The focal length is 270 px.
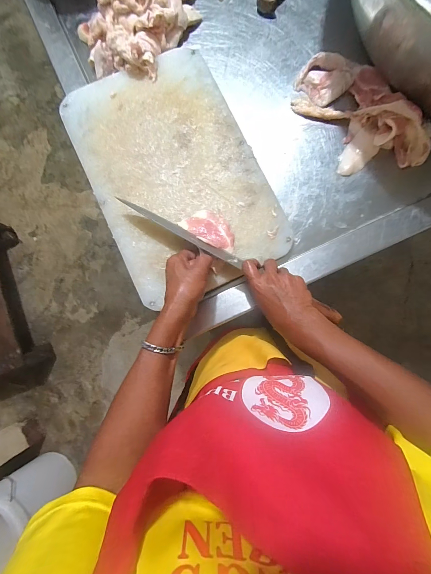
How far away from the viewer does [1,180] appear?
1444 mm

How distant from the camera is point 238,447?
206 millimetres

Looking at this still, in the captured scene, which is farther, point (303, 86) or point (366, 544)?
point (303, 86)

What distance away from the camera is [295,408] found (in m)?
0.268

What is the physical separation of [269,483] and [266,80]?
0.650m

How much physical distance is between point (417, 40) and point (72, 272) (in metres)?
1.433

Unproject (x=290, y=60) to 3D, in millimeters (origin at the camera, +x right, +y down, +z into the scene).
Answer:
(149, -453, 536)

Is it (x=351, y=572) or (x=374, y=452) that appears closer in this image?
(x=351, y=572)

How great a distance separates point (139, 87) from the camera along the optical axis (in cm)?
51.8

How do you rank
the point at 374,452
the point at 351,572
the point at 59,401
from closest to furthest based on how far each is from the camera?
1. the point at 351,572
2. the point at 374,452
3. the point at 59,401

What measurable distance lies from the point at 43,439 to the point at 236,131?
1502 mm

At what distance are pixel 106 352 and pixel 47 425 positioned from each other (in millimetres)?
413

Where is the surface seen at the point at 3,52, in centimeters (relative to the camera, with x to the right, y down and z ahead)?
(-115.6, -128.2, 146.9)

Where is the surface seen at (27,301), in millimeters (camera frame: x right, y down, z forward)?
(-969, 76, 1386)

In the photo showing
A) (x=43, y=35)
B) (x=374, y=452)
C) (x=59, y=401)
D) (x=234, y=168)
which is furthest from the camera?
(x=59, y=401)

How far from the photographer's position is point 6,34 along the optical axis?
4.743 feet

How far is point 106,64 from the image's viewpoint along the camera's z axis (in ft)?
1.739

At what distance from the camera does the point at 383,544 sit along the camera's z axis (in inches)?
6.23

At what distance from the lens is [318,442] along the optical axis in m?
0.228

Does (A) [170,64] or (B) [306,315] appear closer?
(B) [306,315]

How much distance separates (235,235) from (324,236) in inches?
6.59

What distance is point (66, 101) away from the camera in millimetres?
516

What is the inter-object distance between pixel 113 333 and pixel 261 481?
127.6 centimetres
